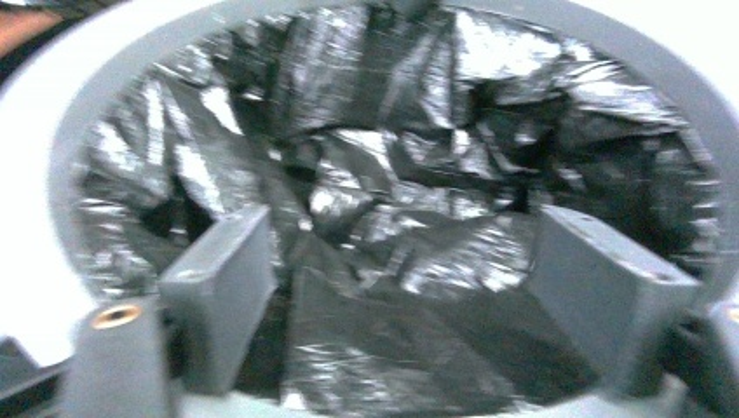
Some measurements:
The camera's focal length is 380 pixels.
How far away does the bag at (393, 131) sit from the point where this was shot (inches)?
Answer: 9.9 inches or so.
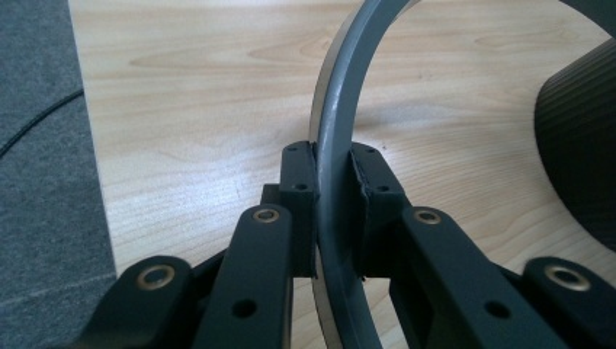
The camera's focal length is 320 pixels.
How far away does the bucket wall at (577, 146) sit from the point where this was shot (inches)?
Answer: 9.8 inches or so.
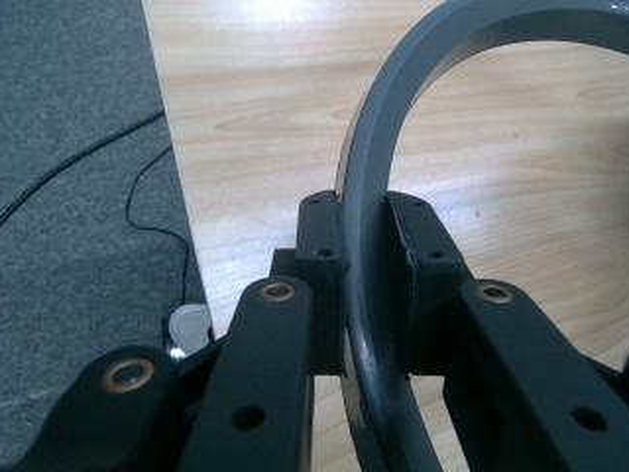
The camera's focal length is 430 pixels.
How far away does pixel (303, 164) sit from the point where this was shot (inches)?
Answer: 10.5 inches or so.
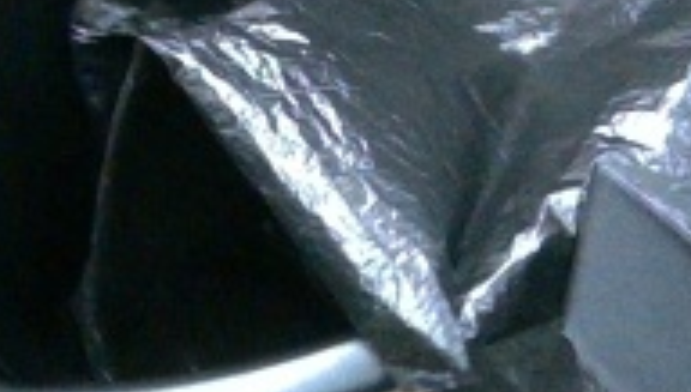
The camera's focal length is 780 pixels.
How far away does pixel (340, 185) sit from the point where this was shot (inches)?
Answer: 5.1 inches or so.
